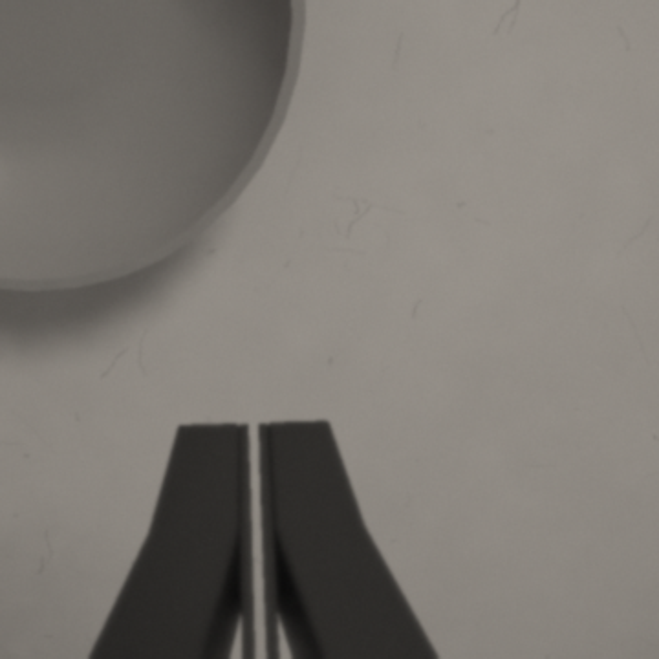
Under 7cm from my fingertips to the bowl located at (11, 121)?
no
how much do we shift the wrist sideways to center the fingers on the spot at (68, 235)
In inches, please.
left by 1.8
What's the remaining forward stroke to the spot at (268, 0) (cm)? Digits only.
12.5
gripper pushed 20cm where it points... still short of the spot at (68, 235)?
no
